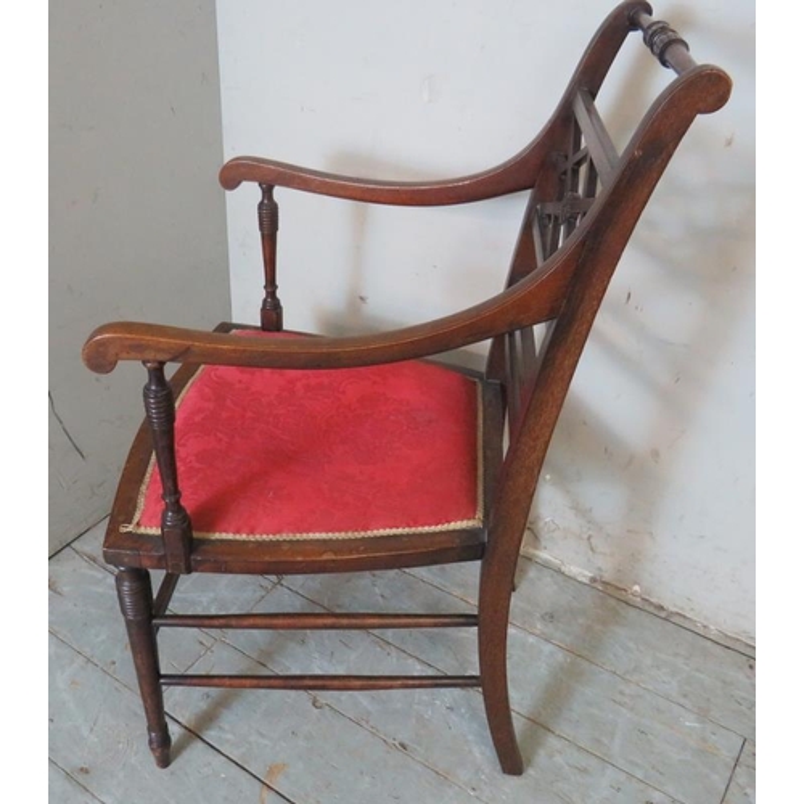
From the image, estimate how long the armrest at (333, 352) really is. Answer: About 0.49 m.
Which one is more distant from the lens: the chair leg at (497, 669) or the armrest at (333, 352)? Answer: The chair leg.
